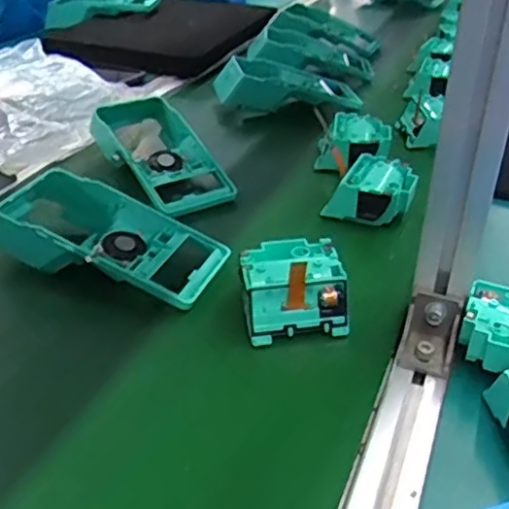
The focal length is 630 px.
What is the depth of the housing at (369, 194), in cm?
61.4
